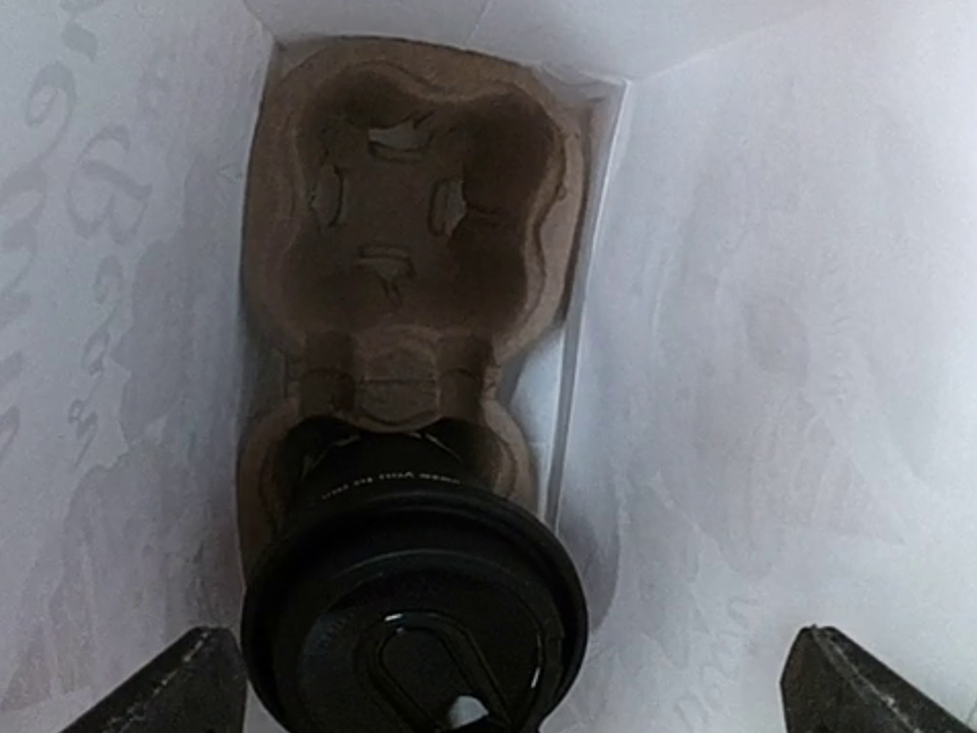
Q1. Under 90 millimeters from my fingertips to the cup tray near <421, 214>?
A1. No

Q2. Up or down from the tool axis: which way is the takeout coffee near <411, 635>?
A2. The gripper should go down.

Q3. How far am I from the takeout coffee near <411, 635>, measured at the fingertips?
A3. The takeout coffee near <411, 635> is 6.4 centimeters away.

